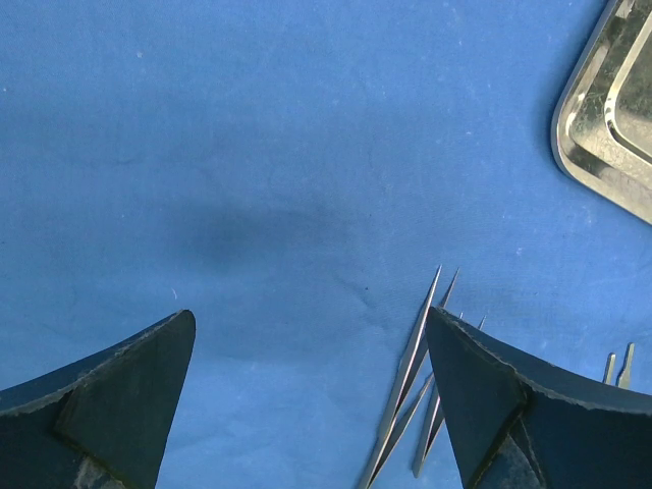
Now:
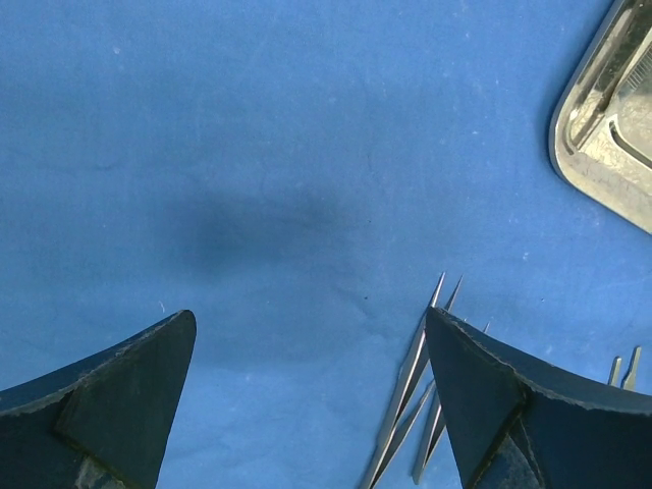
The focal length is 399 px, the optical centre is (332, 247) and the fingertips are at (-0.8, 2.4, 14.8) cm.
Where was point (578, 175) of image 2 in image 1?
[580, 170]
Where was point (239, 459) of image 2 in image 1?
[244, 448]
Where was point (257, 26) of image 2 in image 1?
[266, 34]
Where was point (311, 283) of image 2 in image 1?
[314, 273]
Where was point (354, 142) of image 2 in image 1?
[355, 140]
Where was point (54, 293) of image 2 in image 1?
[75, 279]
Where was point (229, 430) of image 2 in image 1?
[235, 418]
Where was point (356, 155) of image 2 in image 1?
[357, 153]
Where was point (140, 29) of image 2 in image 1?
[160, 35]
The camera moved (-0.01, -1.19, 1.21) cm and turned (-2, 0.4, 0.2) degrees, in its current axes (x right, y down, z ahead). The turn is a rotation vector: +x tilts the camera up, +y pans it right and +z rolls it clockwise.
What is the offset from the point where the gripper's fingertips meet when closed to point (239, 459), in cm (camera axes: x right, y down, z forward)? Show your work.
Match in image 1: (244, 448)
Lens distortion: small
Corrected for the turn = (244, 448) rotated by (2, -0.4, -0.2) degrees = (243, 431)
Shift in y = 431 - 459 = -28 px
Pixels from centre = 431 - 247 = 184 px
Depth = (focal length × move down - pixels from centre × move ahead) / shift = (399 × (-1.19) - 184 × 1.21) / (-28) = (-474.81 - 222.64) / (-28) = -697.45 / (-28) = 24.9 cm
Right of the camera ≈ -5.9 cm
Down from the camera ≈ 13.4 cm
From the fingertips = (right, down, depth) - fingertips = (-5.9, 13.4, 24.9) - (-0.8, 2.4, 14.8) = (-5.1, 11.0, 10.1) cm
Between the fingers? no
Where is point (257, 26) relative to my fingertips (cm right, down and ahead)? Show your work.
Match in image 1: (266, 34)
Lens distortion: small, but the shift is too small to rely on once the turn is undone
Estimated depth ≈ 17.0 cm
Right of the camera = (x - centre x) × depth / focal length = (257 - 332) × 17.0 / 399 = -3.2 cm
Down from the camera = (y - centre y) × depth / focal length = (26 - 247) × 17.0 / 399 = -9.4 cm
From the fingertips = (right, down, depth) - fingertips = (-3.2, -9.4, 17.0) - (-0.8, 2.4, 14.8) = (-2.4, -11.8, 2.2) cm
Between the fingers? no
